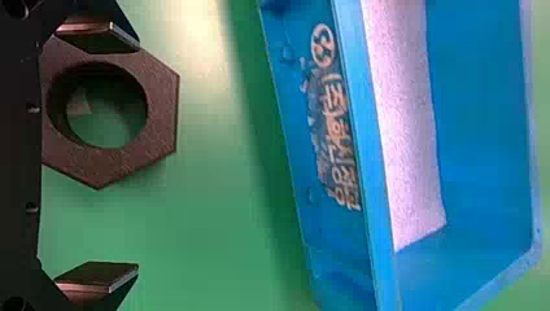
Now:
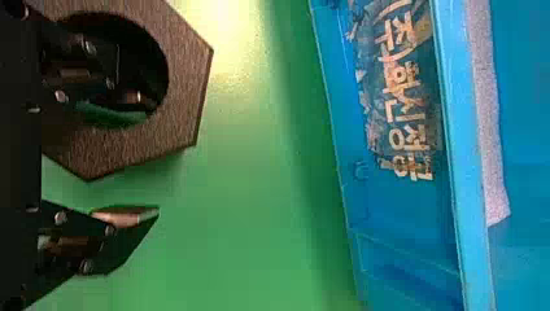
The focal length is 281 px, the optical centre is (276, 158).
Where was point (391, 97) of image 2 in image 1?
[331, 143]
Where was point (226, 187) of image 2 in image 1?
[201, 214]
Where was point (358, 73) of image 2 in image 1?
[309, 119]
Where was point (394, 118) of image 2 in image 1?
[335, 159]
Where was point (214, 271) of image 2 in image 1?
[192, 282]
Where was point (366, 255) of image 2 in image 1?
[317, 265]
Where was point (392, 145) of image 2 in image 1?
[334, 180]
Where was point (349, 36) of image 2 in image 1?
[302, 89]
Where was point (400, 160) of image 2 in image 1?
[340, 192]
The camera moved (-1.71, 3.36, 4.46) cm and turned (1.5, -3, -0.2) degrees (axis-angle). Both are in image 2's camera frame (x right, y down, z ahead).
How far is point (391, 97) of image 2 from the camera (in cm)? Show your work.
In image 1: (331, 143)
Lens distortion: small
With the camera's turn undone = (331, 143) rotated by (-1.5, 3, 0.2) degrees = (346, 150)
Disparity in y = 150 - 97 = 53 px
Pixels from centre = 150 - 158 = -8 px
Depth = (focal length * move down - pixels from centre * move ahead) / disparity = (281 * 3.36 - (-8) * 4.46) / 53 = (944.16 - (-35.68)) / 53 = 979.84 / 53 = 18.5 cm
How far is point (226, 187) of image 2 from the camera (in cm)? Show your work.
In image 1: (201, 214)
Lens distortion: small
With the camera's turn undone = (201, 214) rotated by (-1.5, 3, 0.2) degrees = (216, 221)
Disparity in y = 221 - 187 = 34 px
Pixels from centre = 221 - 158 = 63 px
Depth = (focal length * move down - pixels from centre * move ahead) / disparity = (281 * 3.36 - 63 * 4.46) / 34 = (944.16 - 280.98) / 34 = 663.18 / 34 = 19.5 cm
